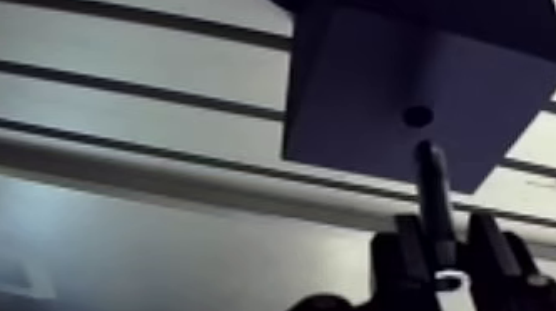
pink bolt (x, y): Pink bolt not found.
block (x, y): column 419, row 12
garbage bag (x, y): Not in the image.
